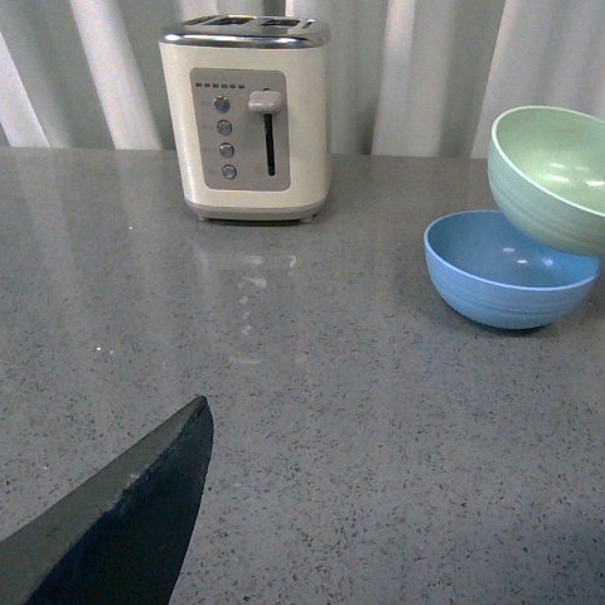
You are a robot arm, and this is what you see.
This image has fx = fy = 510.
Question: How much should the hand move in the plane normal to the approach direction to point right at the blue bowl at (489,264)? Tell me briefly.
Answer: Go 9.7 cm right and 11.8 cm down.

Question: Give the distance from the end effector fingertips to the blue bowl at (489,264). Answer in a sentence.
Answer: Right now, the blue bowl at (489,264) is 36.1 cm from the gripper tips.

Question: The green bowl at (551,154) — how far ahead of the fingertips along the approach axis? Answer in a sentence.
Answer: Moving straight along its axis, the tool tip reaches the level of the green bowl at (551,154) after 34.5 cm.

